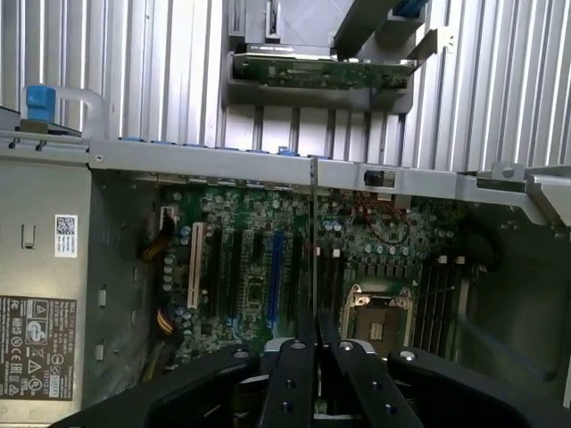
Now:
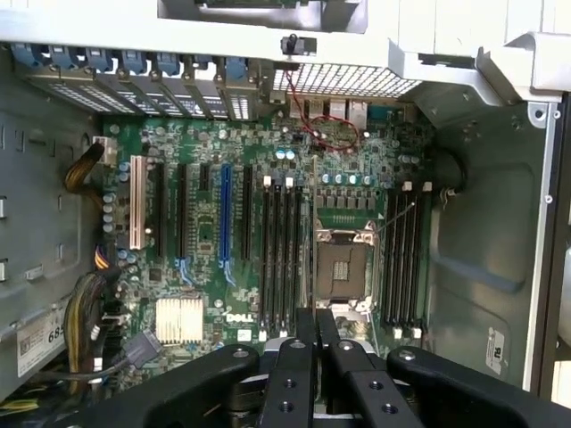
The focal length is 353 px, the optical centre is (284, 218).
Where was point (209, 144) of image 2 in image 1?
[262, 213]
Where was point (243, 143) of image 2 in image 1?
[293, 212]
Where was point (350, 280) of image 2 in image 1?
[384, 340]
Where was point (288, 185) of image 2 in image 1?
[335, 255]
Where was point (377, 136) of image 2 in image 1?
[416, 211]
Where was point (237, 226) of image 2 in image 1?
[285, 288]
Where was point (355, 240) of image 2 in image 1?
[390, 304]
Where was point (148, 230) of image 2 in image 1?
[204, 291]
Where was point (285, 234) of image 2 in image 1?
[328, 297]
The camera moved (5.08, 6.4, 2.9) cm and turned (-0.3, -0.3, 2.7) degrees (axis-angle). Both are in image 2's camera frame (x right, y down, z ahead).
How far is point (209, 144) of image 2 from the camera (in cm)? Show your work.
In image 1: (262, 213)
Lens distortion: small
Corrected for the turn = (262, 213) rotated by (0.3, 0.3, -2.7) degrees = (264, 212)
Disparity in y = 212 - 144 = 68 px
Pixels from centre = 212 - 218 = -6 px
Depth = (focal length * move down - pixels from centre * move ahead) / disparity = (353 * 6.4 - (-6) * 2.9) / 68 = (2259.2 - (-17.4)) / 68 = 2276.6 / 68 = 33.5 cm
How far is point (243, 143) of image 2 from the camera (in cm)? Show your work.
In image 1: (293, 212)
Lens distortion: small
Corrected for the turn = (293, 212) rotated by (0.3, 0.3, -2.7) degrees = (295, 210)
Disparity in y = 210 - 143 = 67 px
Pixels from centre = 210 - 218 = -8 px
Depth = (focal length * move down - pixels from centre * move ahead) / disparity = (353 * 6.4 - (-8) * 2.9) / 67 = (2259.2 - (-23.2)) / 67 = 2282.4 / 67 = 34.1 cm
